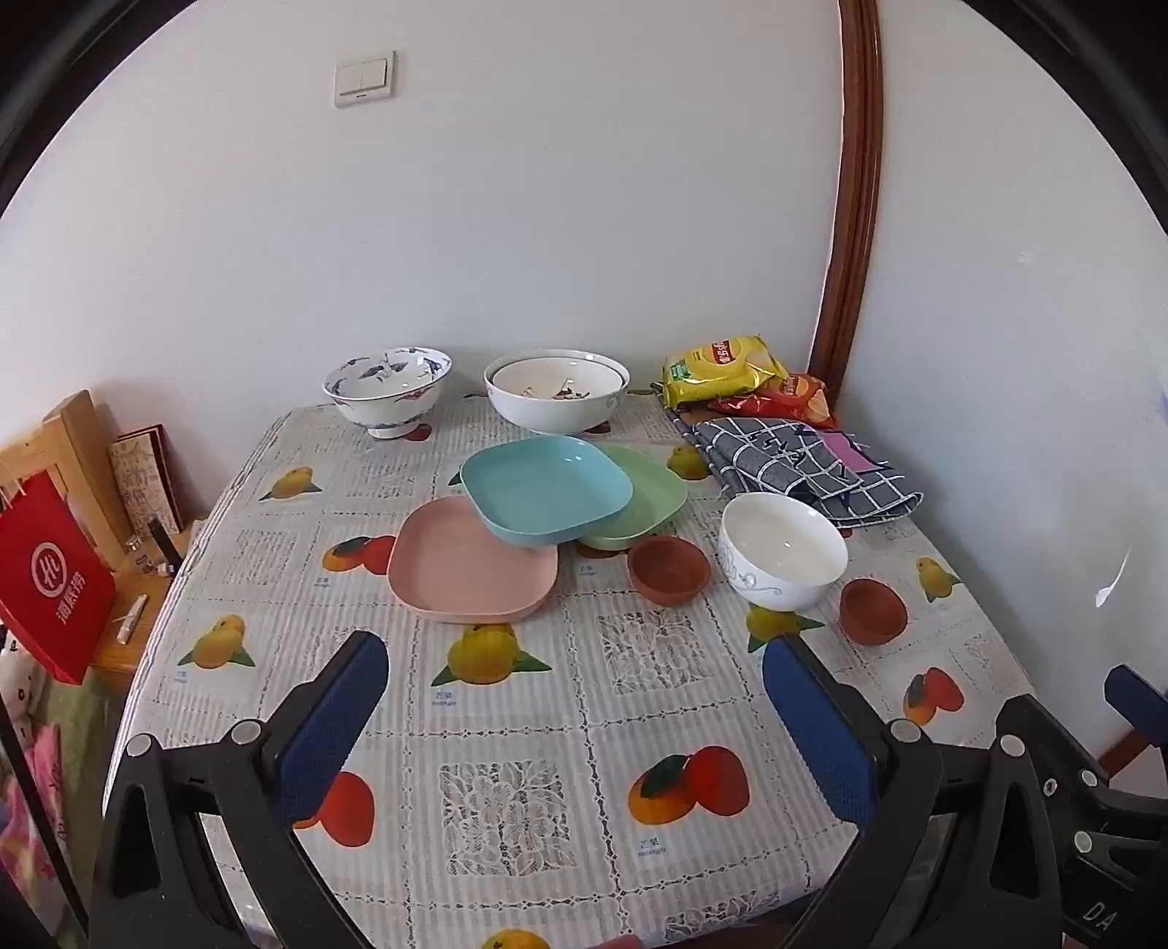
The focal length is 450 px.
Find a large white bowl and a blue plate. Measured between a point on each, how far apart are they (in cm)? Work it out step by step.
Large white bowl: pixel (533, 380), depth: about 65.9 cm
Blue plate: pixel (537, 492), depth: about 43.2 cm
Gap in the image plane: about 18.0 cm
Depth gap = 65.9 - 43.2 = 22.7 cm
Distance = sqrt(gap in the image plane^2 + depth gap^2) = sqrt(18.0^2 + 22.7^2) = 29.0 cm
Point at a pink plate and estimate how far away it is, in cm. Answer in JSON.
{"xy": [452, 571], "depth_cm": 38.4}
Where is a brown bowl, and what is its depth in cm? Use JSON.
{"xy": [666, 568], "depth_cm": 39.1}
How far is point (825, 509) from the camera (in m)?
0.464
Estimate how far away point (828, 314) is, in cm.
69.8
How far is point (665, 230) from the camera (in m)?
0.602
